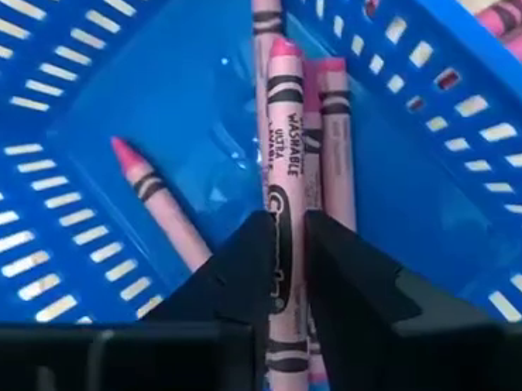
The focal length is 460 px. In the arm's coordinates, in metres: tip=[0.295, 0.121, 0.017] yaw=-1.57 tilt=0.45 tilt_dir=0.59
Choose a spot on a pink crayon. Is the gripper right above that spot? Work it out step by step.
Pink crayon: at (284, 133)
Spot straight below the gripper: (309, 213)
Gap right in the image ≈ -0.001 m
Gap up in the image ≈ 0.022 m
Image right, in the arm's axes = (cos(yaw), sin(yaw)) = (cos(-1.57), sin(-1.57)) = (0.001, -1.000)
Image up, in the arm's axes = (-sin(yaw), cos(yaw)) = (1.000, 0.001)
Move = gap right × image right + gap up × image up = -0.001 × (0.001, -1.000) + 0.022 × (1.000, 0.001) = (0.022, 0.001) m
Target = tip + move = (0.295, 0.121) + (0.022, 0.001) = (0.317, 0.122) m
Length of the move = √(0.022² + 0.001²) = 0.022 m
Lined up (within 0.02 m)? 0.022 ≥ 0.02, so no
